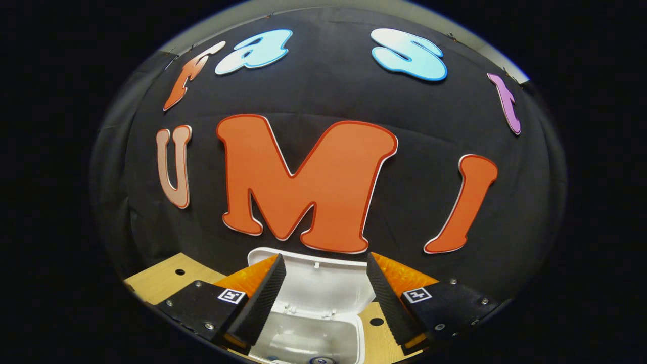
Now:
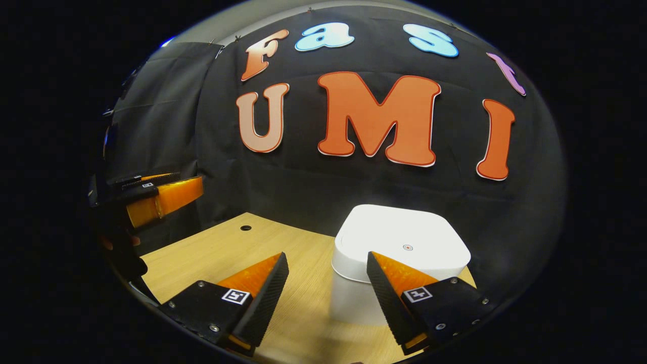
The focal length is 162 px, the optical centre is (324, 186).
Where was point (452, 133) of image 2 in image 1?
[401, 214]
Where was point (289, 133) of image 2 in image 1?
[195, 193]
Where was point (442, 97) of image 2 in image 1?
[396, 158]
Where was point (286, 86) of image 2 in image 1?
[188, 130]
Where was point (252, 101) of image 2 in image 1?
[165, 142]
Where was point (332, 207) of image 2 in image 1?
hidden
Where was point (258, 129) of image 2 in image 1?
[171, 178]
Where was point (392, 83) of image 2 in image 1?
[317, 136]
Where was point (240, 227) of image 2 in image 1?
[175, 271]
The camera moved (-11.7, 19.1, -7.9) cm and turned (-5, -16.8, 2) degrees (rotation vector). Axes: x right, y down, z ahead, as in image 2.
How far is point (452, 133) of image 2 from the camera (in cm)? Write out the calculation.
Same point in image 1: (401, 214)
Lens distortion: too large to triangulate
Depth by eye ≈ 30.9 cm
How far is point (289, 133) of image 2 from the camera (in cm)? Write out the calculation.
Same point in image 1: (195, 193)
Lens distortion: too large to triangulate
Depth by eye ≈ 48.8 cm
